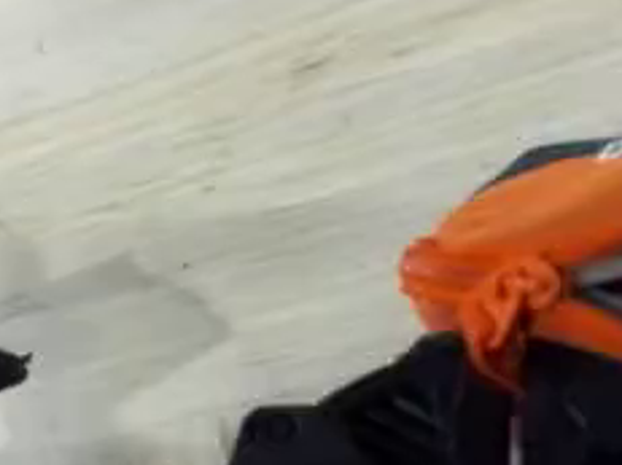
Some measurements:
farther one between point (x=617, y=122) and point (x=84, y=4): point (x=84, y=4)
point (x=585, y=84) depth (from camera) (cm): 26.7
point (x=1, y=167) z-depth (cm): 35.9
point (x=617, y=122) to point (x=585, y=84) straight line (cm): 1.4
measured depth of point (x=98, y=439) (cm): 33.0
